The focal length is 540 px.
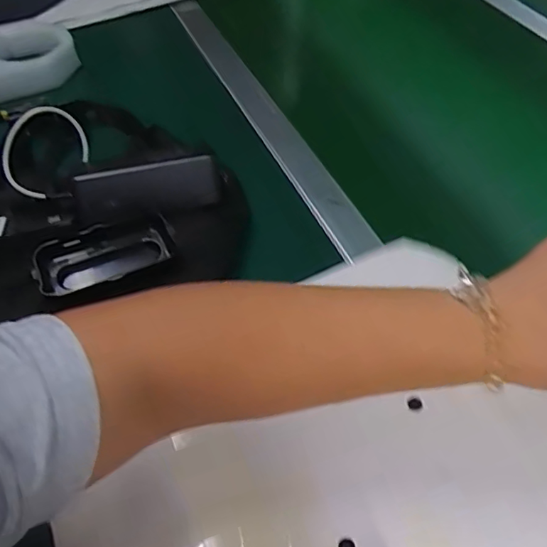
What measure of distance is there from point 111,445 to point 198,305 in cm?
8.5

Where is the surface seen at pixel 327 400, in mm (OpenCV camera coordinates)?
(30, 69, 297)

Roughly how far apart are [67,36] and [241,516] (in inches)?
24.17

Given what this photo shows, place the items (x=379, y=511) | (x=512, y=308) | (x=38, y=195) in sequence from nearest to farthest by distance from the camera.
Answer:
(x=512, y=308), (x=379, y=511), (x=38, y=195)

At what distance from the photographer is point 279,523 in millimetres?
340

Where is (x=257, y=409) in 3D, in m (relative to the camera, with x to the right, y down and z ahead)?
(-0.009, 0.074, 0.296)

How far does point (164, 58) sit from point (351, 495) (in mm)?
766

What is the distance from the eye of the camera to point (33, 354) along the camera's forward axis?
253mm

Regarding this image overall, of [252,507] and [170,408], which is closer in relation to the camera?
[170,408]

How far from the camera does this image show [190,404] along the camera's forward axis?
0.940 ft

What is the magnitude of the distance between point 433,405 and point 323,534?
11.7cm

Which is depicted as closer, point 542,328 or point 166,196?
point 542,328

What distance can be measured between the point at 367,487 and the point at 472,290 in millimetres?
148

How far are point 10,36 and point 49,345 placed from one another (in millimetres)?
612

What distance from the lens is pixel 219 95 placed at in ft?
3.089

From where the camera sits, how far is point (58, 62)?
2.229 feet

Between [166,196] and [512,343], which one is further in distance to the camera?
[166,196]

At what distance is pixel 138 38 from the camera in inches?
33.57

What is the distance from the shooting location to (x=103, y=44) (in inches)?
33.29

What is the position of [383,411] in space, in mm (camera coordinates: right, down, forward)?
(75, 95, 374)

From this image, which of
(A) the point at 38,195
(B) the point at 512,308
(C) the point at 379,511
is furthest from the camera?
(A) the point at 38,195

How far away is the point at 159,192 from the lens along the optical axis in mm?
480

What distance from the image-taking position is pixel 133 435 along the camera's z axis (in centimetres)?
28.4
